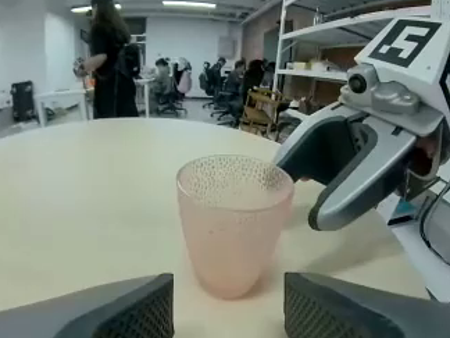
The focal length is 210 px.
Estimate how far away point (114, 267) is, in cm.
17.9
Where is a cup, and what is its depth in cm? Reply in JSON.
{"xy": [232, 226], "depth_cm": 11.8}
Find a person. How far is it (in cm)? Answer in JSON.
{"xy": [107, 53], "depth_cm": 139.8}
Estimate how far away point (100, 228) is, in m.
0.225
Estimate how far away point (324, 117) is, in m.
0.195
